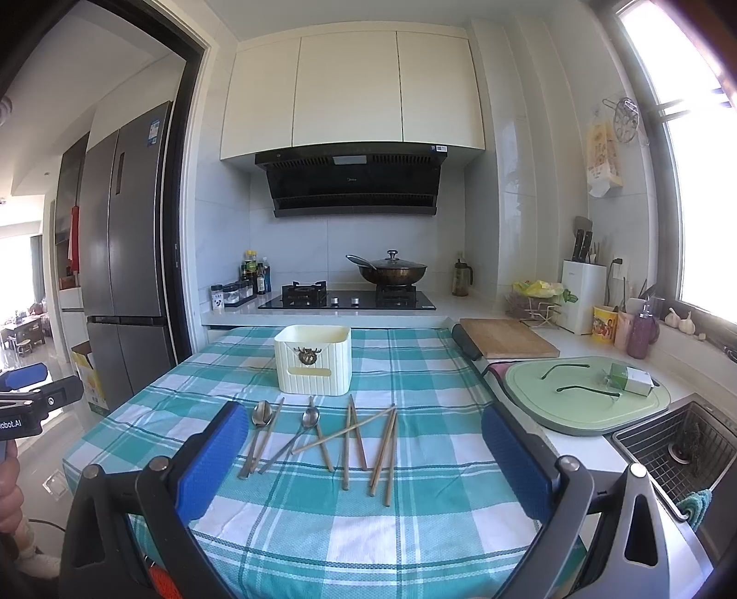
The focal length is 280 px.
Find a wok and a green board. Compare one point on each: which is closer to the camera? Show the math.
Wok: pixel (390, 271), depth ~ 117.0 cm
Green board: pixel (579, 413), depth ~ 34.5 cm
Depths: 34.5 < 117.0
Closer to the camera: green board
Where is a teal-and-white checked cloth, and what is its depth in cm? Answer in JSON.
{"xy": [282, 533], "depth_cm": 25.5}
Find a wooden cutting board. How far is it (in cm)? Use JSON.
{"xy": [500, 337], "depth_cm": 70.8}
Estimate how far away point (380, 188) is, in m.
1.31
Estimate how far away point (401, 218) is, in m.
1.49
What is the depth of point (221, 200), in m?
1.18
